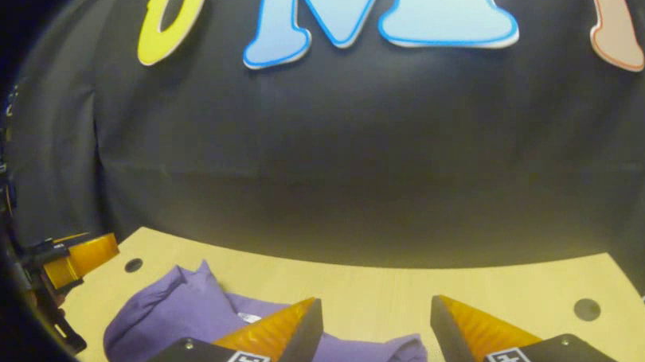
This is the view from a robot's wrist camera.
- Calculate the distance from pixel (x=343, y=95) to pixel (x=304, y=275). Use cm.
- about 31.7 cm
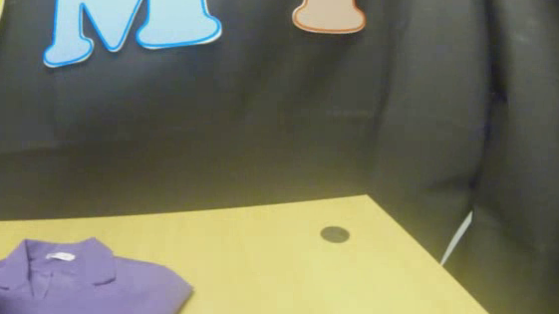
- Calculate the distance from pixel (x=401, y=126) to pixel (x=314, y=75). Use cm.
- about 22.3 cm
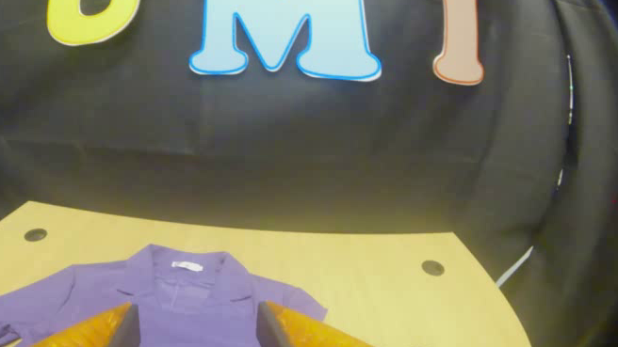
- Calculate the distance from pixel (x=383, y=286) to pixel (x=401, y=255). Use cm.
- about 12.1 cm
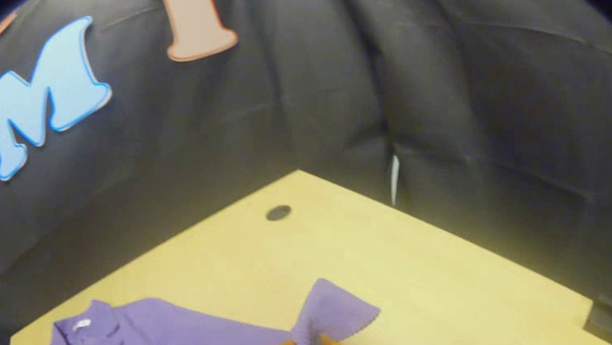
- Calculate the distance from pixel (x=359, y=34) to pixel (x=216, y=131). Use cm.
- about 43.4 cm
